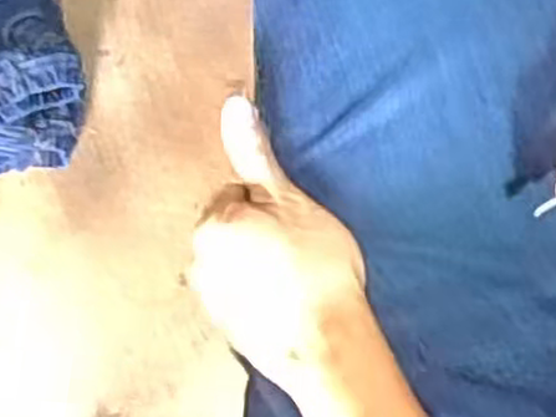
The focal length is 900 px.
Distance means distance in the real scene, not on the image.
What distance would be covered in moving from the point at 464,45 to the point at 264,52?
0.101m

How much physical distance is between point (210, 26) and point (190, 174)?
0.242 metres

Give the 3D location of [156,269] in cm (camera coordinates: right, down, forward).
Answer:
(-18.2, 8.9, 133.7)

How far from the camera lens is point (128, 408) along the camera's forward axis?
1.315m

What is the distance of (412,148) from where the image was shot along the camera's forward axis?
44.6 cm

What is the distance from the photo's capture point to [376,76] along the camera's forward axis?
45.0 centimetres

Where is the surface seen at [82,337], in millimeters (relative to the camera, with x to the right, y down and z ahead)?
(-289, 190, 1329)

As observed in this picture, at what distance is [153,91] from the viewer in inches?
54.21

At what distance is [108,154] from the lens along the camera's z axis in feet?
4.407

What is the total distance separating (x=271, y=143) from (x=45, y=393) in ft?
3.176

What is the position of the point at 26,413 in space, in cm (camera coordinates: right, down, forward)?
(-36.4, 29.5, 130.6)

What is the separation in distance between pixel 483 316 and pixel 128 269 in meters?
0.960

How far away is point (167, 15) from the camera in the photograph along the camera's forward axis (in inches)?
55.13

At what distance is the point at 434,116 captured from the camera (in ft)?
1.466

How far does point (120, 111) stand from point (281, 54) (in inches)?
36.95

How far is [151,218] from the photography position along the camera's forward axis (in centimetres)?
134.2

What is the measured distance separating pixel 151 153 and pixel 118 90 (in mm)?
115

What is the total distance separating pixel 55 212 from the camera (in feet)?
4.387
